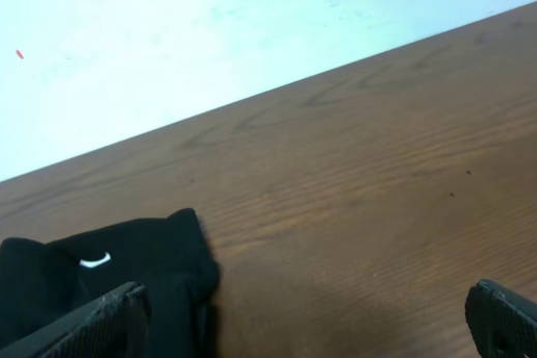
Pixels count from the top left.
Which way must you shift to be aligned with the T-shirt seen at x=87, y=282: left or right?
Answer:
My answer: left.
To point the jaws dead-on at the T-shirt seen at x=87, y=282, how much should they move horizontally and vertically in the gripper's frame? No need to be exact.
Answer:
It's 19 cm left and 13 cm down.
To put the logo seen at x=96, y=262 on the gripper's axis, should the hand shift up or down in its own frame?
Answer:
Shift down.
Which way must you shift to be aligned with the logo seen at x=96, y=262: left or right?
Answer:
My answer: left.
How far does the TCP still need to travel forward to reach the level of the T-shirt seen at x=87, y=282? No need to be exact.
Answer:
15 cm along the approach axis.
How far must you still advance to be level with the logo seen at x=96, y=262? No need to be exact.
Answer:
Still 17 cm.
